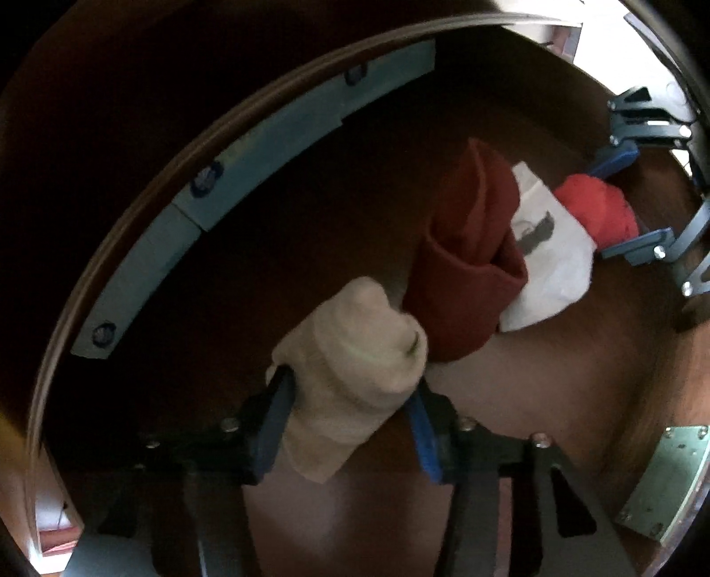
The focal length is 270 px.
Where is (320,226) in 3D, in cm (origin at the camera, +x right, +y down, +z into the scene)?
(-1.3, -3.6, 12.2)

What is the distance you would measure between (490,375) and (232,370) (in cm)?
11.6

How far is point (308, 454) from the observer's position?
0.10 metres

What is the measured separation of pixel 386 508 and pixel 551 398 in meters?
0.09

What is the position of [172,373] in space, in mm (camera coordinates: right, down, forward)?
(-93, 37, 119)

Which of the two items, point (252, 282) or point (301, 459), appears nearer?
point (301, 459)

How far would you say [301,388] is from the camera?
0.291 ft

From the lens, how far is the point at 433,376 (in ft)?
0.36

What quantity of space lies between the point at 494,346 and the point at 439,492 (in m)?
0.07

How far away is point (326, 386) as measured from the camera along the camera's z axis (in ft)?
0.27

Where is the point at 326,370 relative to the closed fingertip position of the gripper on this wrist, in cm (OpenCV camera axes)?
(-0.6, -1.4, -5.0)

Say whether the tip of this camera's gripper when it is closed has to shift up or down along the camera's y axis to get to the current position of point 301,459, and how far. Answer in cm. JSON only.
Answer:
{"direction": "down", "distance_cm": 2.9}

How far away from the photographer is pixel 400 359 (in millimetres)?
72

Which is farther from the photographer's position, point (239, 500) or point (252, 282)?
point (252, 282)

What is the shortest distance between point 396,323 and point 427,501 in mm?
94

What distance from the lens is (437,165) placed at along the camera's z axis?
12.1 cm

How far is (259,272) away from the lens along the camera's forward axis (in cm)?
12.2

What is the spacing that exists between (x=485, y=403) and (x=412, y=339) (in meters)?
0.06

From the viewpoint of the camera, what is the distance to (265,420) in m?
0.07

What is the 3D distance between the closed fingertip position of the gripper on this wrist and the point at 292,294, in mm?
47

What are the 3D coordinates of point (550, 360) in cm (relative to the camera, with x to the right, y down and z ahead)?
(9.8, 2.7, 10.2)

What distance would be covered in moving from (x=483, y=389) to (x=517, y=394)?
1.8cm

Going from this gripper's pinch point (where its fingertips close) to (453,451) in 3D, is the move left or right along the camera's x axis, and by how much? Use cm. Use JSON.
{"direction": "right", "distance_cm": 2.7}

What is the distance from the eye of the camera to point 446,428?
64 millimetres
